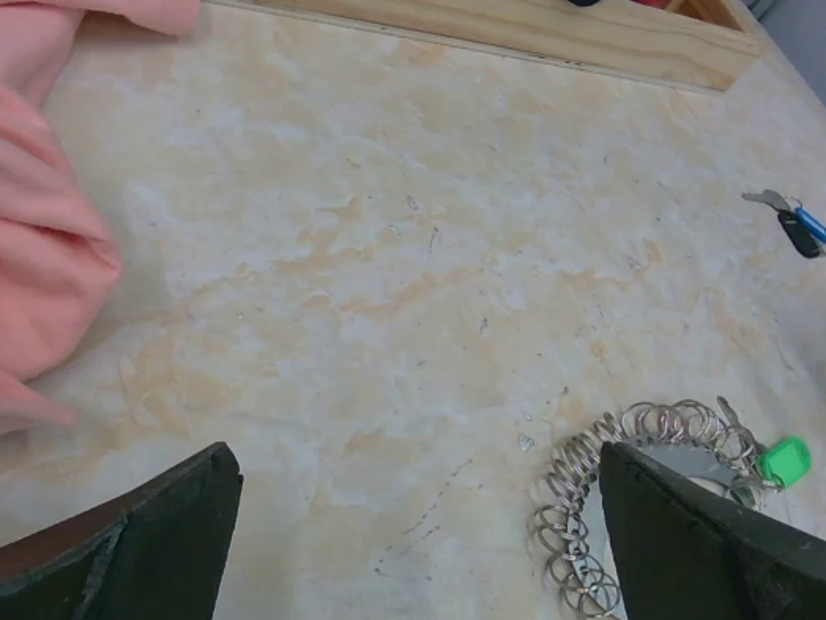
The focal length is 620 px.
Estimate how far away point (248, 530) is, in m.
0.221
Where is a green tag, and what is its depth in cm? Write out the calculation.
Position in the image: (784, 464)
Edges: (774, 447), (798, 479)
Size in pixels = √((798 - 774)² + (479 - 447)²) = 40 px
Actual size ≈ 2.3 cm
Depth = focal length × actual size / size in pixels = 620 × 2.3 / 40 = 35.6 cm
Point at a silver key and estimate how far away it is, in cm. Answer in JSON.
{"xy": [771, 197], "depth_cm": 52.0}
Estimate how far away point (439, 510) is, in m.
0.255
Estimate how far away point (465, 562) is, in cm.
24.9
